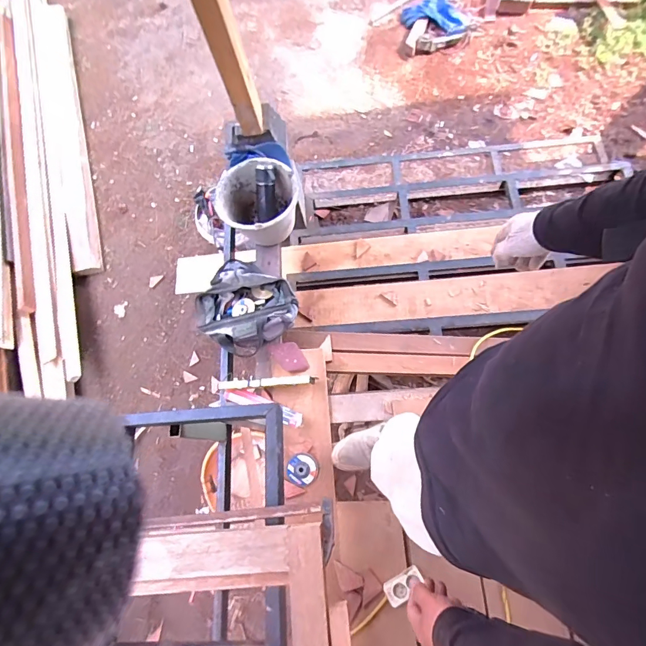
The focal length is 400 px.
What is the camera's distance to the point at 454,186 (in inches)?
82.84

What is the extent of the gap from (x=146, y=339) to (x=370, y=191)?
4.638 feet

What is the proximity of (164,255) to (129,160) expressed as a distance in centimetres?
70.5

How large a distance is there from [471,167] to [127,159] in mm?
2038

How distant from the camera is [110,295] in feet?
7.187

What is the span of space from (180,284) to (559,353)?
1.832 metres

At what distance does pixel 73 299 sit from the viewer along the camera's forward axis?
6.866 feet

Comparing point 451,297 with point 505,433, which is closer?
point 505,433

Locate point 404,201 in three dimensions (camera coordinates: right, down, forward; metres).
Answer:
(0.441, -0.657, 2.168)

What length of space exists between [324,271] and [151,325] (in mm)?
1032

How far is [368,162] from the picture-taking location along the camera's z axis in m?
2.301

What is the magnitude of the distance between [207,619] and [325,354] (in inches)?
53.49

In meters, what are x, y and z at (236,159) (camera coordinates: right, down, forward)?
(-0.318, -0.605, 1.481)

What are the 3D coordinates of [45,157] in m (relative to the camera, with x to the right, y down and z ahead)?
(-1.538, -0.916, 2.218)

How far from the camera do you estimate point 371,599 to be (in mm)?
1111

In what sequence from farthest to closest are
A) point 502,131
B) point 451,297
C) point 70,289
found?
1. point 502,131
2. point 70,289
3. point 451,297

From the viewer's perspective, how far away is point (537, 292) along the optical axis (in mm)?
1563

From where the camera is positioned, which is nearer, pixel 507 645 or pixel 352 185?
pixel 507 645

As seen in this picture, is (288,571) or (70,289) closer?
(288,571)

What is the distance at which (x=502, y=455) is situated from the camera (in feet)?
0.962

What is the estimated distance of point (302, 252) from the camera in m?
1.847

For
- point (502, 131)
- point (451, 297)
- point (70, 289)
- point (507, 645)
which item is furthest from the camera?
point (502, 131)

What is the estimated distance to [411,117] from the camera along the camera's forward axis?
2405 mm
